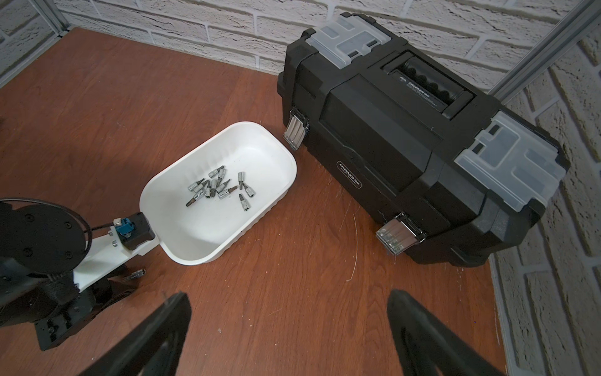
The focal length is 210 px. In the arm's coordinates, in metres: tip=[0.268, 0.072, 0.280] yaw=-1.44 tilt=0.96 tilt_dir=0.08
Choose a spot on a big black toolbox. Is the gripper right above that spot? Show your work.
Big black toolbox: at (451, 171)
Going straight down, the gripper lands at: (279, 306)
Error right in the image ≈ 0.196 m
Error up in the image ≈ 0.133 m
Image right, in the arm's axes = (cos(yaw), sin(yaw)) = (cos(-1.44), sin(-1.44)) = (0.130, -0.991)
Image up, in the arm's axes = (-sin(yaw), cos(yaw)) = (0.991, 0.130)
Move = error right · image right + error up · image up = 0.196 · (0.130, -0.991) + 0.133 · (0.991, 0.130) = (0.157, -0.177) m
Target = tip + move = (0.268, 0.072) + (0.157, -0.177) = (0.425, -0.105) m
Length of the move = √(0.157² + (-0.177)²) = 0.237 m
Lined up (within 0.02 m)? 0.237 ≥ 0.02, so no
